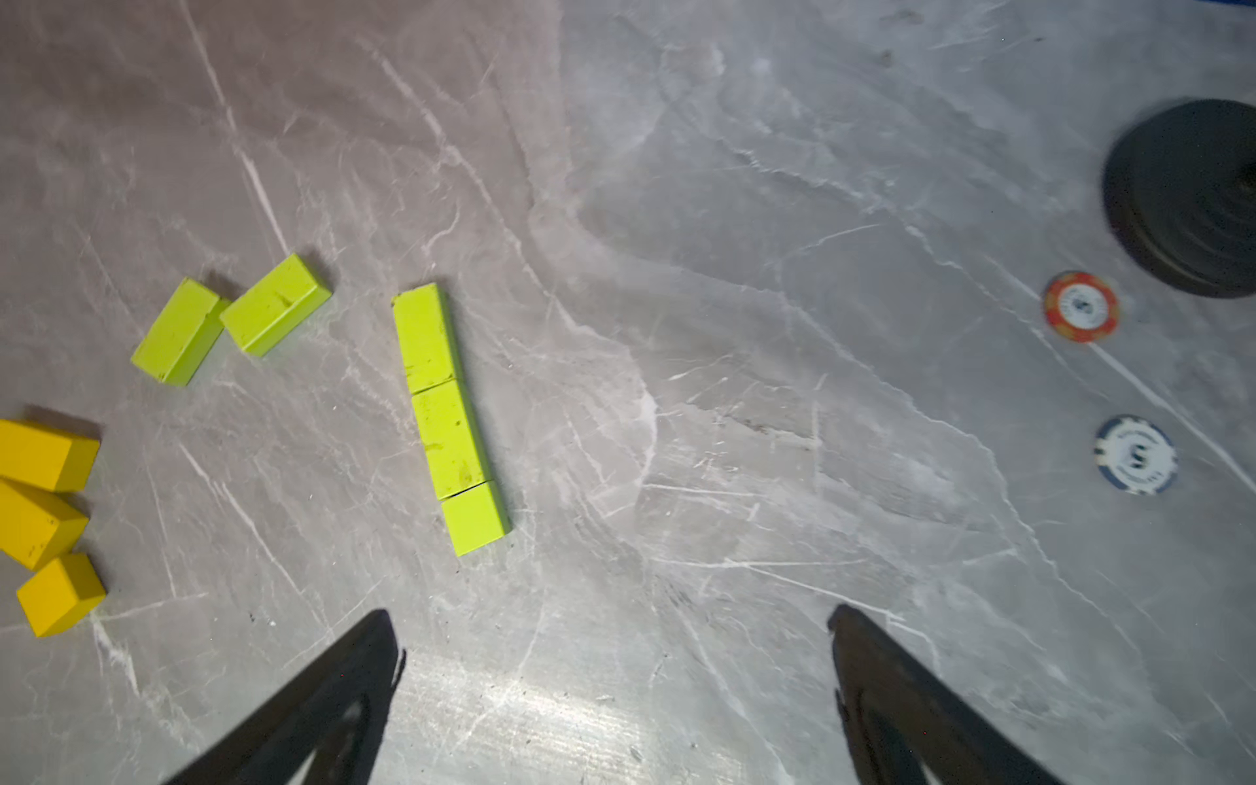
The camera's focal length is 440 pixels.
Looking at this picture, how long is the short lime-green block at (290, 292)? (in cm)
Approx. 6.2 cm.
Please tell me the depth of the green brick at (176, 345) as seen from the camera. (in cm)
Approx. 28.2 cm.
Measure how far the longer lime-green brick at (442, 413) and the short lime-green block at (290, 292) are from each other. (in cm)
Approx. 12.9 cm.
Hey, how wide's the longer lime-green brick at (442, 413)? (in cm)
Approx. 3.2 cm.
